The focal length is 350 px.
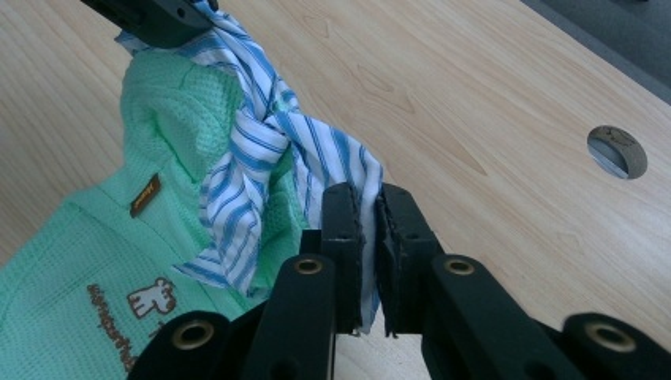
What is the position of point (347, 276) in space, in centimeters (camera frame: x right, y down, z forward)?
(0.3, 1.8, 7.3)

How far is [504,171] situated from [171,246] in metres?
0.231

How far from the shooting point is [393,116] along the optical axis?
0.866 ft

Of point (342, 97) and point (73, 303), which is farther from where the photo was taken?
point (342, 97)

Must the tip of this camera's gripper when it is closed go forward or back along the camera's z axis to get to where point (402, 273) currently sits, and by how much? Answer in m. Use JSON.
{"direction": "back", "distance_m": 0.041}

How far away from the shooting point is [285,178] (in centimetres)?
10.6

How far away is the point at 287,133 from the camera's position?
9.8 centimetres

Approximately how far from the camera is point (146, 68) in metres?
0.129

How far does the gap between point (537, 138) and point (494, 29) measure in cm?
11.8

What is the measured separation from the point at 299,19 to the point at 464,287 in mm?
291

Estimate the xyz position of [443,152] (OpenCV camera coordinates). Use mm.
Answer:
(81, -27, 255)

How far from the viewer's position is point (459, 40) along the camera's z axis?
30.4 cm

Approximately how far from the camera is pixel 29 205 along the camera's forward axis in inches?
8.32

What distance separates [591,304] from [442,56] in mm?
216

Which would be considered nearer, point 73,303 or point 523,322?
point 523,322

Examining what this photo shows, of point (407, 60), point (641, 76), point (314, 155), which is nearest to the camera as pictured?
point (314, 155)

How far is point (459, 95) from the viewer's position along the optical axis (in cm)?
27.9

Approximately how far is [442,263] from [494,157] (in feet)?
0.710

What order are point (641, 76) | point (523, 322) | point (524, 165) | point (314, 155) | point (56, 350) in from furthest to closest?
point (641, 76) > point (524, 165) > point (56, 350) > point (314, 155) > point (523, 322)

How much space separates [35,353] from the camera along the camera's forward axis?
0.178 m

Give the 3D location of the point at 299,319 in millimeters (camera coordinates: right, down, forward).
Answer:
(-6, 21, 55)

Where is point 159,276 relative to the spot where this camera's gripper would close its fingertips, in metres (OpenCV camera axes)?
(-0.110, 0.043, 0.085)

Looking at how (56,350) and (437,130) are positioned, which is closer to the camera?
(56,350)

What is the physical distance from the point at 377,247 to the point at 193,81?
0.267 feet

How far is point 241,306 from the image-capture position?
0.194m

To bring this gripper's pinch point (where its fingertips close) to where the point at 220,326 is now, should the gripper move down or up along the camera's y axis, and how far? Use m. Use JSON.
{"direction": "down", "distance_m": 0.017}

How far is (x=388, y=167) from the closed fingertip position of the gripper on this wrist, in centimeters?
13.9
